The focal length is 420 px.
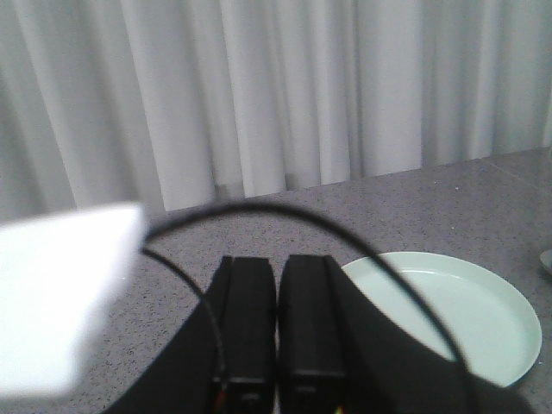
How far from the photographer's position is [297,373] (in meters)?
0.076

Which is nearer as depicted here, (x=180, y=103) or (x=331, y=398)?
(x=331, y=398)

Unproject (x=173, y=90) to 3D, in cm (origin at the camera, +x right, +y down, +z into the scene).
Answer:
(-15.3, -14.5, 62.9)

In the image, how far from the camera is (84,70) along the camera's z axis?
2.053 feet

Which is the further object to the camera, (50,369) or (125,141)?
(125,141)

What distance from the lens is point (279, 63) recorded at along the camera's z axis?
66.6cm

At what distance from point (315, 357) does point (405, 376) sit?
20 millimetres

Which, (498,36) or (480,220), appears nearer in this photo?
(480,220)

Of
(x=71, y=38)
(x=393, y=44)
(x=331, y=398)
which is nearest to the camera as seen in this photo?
(x=331, y=398)

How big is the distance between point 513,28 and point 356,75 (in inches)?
10.31

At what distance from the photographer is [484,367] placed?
0.328 metres

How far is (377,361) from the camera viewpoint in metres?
0.067

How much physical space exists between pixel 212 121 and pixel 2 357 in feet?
1.869

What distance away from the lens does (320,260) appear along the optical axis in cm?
11.8

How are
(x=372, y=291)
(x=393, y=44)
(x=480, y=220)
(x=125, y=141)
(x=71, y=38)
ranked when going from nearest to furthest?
1. (x=372, y=291)
2. (x=480, y=220)
3. (x=71, y=38)
4. (x=393, y=44)
5. (x=125, y=141)

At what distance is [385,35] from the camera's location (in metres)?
0.644

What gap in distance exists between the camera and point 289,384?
0.076 m

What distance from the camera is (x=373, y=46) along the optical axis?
65.9cm

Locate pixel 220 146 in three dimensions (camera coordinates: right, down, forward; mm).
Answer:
(-95, -70, 709)

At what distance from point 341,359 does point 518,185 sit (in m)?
0.640

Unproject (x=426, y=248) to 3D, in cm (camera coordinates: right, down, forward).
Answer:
(17.5, 7.1, 49.6)

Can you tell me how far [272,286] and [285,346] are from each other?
0.065 feet

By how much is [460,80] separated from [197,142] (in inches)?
17.47
